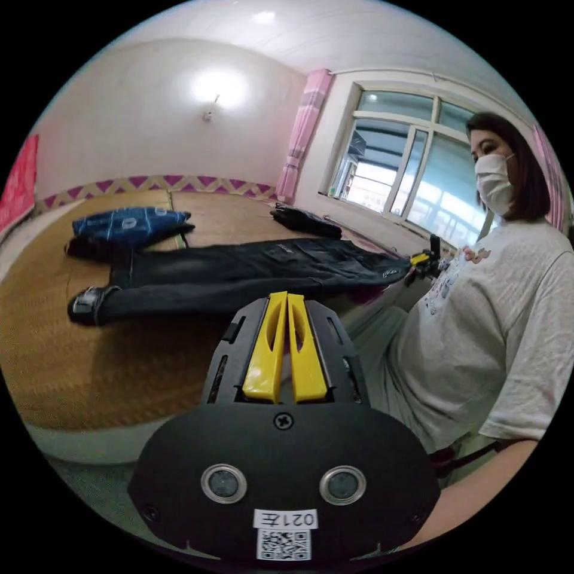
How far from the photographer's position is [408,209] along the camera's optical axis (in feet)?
4.458

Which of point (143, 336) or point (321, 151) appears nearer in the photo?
point (143, 336)

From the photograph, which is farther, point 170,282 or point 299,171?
point 299,171

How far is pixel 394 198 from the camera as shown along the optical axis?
1.422m

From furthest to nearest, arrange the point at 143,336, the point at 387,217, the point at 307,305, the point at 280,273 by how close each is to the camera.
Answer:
the point at 387,217 → the point at 280,273 → the point at 143,336 → the point at 307,305

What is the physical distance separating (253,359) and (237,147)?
8.255 ft

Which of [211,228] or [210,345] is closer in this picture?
[210,345]

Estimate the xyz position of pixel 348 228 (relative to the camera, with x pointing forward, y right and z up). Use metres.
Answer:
(1.736, 0.639, 0.697)

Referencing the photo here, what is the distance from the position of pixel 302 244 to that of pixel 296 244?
0.037m

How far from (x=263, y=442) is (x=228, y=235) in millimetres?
716

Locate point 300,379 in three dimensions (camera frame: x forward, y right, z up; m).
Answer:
(0.065, 0.004, -0.038)

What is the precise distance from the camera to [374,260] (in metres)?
0.785

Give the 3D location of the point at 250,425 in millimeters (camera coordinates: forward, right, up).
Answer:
(44, -13, -44)

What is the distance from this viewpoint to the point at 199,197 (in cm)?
132.7

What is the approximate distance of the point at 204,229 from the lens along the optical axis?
630 millimetres

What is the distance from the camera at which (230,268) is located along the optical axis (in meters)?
0.423

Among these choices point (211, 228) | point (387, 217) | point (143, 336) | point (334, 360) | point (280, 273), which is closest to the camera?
point (334, 360)

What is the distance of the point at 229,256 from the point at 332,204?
182.4 centimetres

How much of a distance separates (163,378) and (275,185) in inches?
108.59

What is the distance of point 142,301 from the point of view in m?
0.226

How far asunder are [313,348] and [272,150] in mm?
2698

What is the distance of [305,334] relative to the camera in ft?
0.285

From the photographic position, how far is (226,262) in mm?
444
